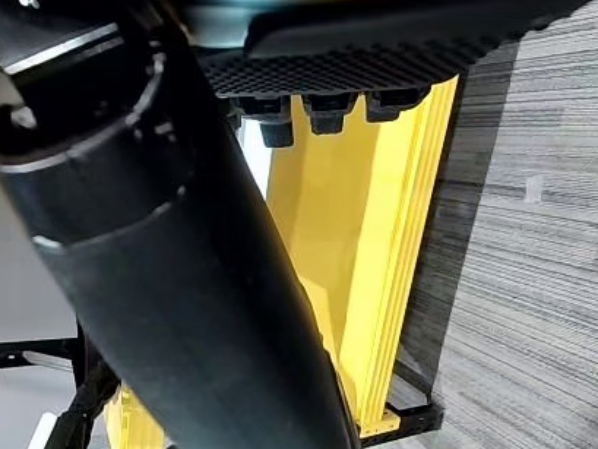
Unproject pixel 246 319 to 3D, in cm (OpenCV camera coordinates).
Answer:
(-0.9, 1.6, 7.2)

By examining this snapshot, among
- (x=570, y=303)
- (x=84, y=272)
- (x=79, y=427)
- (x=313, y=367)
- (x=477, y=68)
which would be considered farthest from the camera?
(x=477, y=68)

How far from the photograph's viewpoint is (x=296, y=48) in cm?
6.6

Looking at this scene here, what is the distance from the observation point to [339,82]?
0.08 metres

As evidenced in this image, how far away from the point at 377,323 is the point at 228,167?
26.49 inches

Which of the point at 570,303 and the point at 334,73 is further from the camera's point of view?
the point at 570,303

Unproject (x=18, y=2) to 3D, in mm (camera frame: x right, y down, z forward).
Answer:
(-32, -25, 52)

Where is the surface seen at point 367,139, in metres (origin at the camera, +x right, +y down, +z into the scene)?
(0.114, -0.141, 0.752)

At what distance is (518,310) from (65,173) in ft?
2.60

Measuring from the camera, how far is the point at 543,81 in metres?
0.73

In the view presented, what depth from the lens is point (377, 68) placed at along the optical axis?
7.6cm

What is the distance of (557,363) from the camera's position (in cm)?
67.2

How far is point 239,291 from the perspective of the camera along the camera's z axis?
0.230ft

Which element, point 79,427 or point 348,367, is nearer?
point 79,427

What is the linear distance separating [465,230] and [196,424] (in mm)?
815

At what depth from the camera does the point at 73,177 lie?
0.06 m

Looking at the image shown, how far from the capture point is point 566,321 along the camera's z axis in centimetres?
66.7

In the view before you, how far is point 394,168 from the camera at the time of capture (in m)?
0.69

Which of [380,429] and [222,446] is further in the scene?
[380,429]

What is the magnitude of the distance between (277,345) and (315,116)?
0.07 meters

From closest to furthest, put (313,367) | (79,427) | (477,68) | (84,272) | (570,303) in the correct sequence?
(84,272), (313,367), (79,427), (570,303), (477,68)

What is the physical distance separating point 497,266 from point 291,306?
0.77 meters
